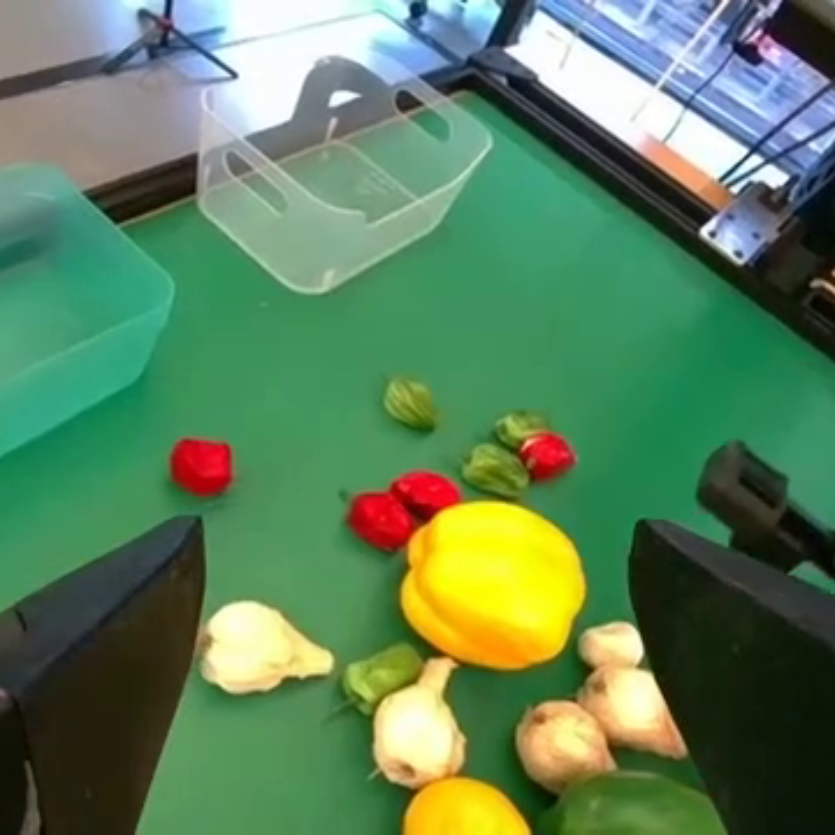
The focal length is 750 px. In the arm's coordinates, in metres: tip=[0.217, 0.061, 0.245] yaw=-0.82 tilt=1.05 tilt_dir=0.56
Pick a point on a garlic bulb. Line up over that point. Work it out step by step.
Garlic bulb: pixel (260, 652)
Where the gripper would land: below the image
Offset right in the image ≈ 0.033 m
Offset up in the image ≈ 0.076 m
Image right, in the arm's axes = (cos(yaw), sin(yaw)) = (cos(-0.82), sin(-0.82)) = (0.682, -0.731)
Image up, in the arm's axes = (-sin(yaw), cos(yaw)) = (0.731, 0.682)
Move = offset right · image right + offset up · image up = 0.033 · (0.682, -0.731) + 0.076 · (0.731, 0.682) = (0.078, 0.028) m
New position = tip + move = (0.217, 0.061) + (0.078, 0.028) = (0.295, 0.089) m
Length of the move = √(0.078² + 0.028²) = 0.083 m
Lined up before moving (within 0.02 m)? 0.083 ≥ 0.02, so no
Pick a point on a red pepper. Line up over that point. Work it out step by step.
Red pepper: pixel (198, 455)
Where the gripper would land: below the image
Offset right in the image ≈ -0.006 m
Offset up in the image ≈ 0.178 m
Image right, in the arm's axes = (cos(yaw), sin(yaw)) = (cos(-0.82), sin(-0.82)) = (0.682, -0.731)
Image up, in the arm's axes = (-sin(yaw), cos(yaw)) = (0.731, 0.682)
Move = offset right · image right + offset up · image up = -0.006 · (0.682, -0.731) + 0.178 · (0.731, 0.682) = (0.126, 0.126) m
New position = tip + move = (0.217, 0.061) + (0.126, 0.126) = (0.343, 0.187) m
Length of the move = √(0.126² + 0.126²) = 0.178 m
Lined up before moving (within 0.02 m)? 0.178 ≥ 0.02, so no
